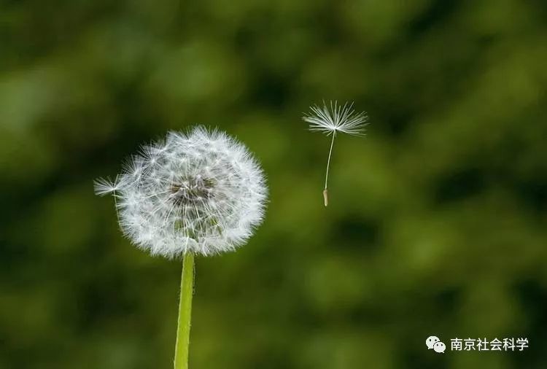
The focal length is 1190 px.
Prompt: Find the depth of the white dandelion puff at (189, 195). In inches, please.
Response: Relative to the camera, the white dandelion puff at (189, 195) sits at a depth of 9.8 inches.

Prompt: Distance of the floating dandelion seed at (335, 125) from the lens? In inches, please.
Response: The floating dandelion seed at (335, 125) lies at roughly 11.6 inches from the camera.

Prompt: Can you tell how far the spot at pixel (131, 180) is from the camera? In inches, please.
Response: The depth of the spot at pixel (131, 180) is 10.5 inches.

